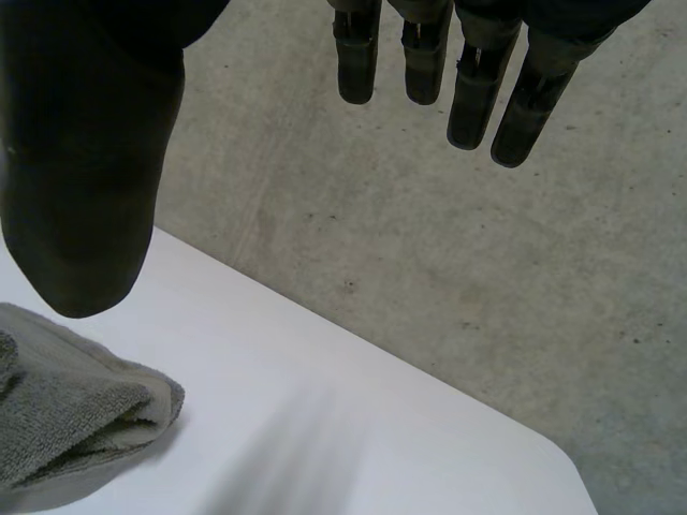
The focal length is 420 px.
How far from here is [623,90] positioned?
23.07 inches

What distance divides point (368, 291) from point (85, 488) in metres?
0.499

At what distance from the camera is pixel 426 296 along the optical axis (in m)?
0.704

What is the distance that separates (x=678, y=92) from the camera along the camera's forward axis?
572 mm

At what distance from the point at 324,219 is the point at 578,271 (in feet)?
1.334

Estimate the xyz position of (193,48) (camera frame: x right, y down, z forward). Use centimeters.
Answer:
(-24.9, -35.0, 71.6)

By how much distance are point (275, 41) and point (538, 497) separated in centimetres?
75.5

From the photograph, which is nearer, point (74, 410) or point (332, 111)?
point (74, 410)

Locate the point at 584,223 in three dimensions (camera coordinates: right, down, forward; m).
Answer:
(0.366, -0.045, 0.628)

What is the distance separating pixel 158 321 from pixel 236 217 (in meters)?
0.281

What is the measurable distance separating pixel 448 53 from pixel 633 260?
1.357 ft

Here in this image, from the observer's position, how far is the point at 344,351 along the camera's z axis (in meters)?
0.666

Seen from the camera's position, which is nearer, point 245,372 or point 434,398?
point 245,372

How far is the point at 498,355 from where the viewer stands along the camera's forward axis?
0.694 metres

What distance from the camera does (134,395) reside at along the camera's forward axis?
0.312m

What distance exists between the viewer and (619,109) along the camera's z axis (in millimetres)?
591

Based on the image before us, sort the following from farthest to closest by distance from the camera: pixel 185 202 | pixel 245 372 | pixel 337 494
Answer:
1. pixel 185 202
2. pixel 245 372
3. pixel 337 494

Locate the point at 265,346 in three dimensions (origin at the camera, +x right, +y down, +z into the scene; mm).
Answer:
(-101, 126, 578)

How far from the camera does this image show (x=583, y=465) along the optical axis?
27.35 inches

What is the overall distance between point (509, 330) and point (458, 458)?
0.242m

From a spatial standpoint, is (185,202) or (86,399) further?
(185,202)

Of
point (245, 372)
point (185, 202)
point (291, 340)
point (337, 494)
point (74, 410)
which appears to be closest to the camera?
point (74, 410)

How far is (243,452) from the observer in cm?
38.7
